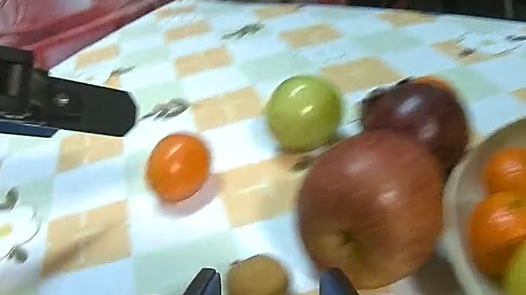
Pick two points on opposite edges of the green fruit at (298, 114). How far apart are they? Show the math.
Real size: about 4.8 cm
Opposite edges: (268, 130), (340, 94)
Apparent size = sqrt((340 - 268)^2 + (130 - 94)^2) = 80 px
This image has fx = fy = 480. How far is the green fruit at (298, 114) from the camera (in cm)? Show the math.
Distance from the camera = focal length * real size / apparent size = 480 * 4.8 / 80 = 28.8 cm
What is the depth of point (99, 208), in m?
0.29
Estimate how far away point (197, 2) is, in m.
0.66
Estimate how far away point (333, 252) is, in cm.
18.8
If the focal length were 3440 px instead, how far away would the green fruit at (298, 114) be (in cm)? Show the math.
Distance from the camera = focal length * real size / apparent size = 3440 * 4.8 / 80 = 206.4 cm
